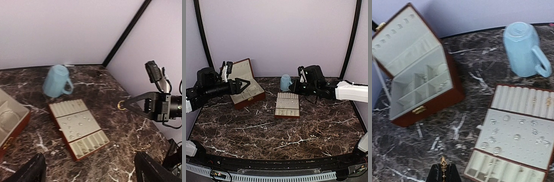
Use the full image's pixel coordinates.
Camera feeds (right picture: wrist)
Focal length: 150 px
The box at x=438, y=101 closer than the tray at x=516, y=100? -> No
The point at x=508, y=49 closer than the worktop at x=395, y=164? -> Yes
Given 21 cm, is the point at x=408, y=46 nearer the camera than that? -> No
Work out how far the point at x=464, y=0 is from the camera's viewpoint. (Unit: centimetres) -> 41.3 cm
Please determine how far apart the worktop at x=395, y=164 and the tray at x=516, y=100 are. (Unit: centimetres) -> 38.9 cm
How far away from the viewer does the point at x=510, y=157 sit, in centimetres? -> 24.4 cm
